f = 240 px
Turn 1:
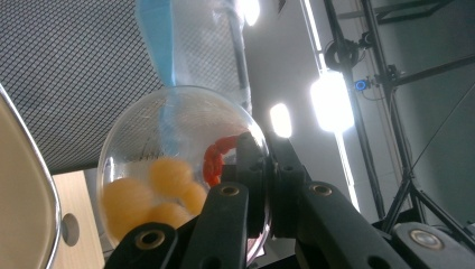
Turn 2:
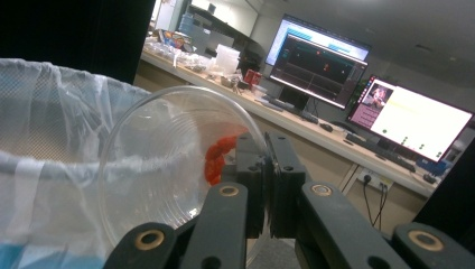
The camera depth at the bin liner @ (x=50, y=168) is 14.1 centimeters.
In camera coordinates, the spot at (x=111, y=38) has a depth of 115.9 centimeters.
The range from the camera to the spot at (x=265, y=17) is 438.9 centimeters.
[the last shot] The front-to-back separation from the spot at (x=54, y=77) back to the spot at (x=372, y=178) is 106.9 centimeters.
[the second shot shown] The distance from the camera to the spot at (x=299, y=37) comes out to 169.9 centimeters.
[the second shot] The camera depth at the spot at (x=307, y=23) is 399.1 centimeters.
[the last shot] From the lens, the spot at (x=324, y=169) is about 146.4 centimeters away.
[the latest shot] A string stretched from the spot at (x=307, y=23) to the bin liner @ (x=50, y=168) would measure 444.9 centimeters.
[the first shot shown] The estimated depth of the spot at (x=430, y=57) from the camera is 218.8 centimeters.
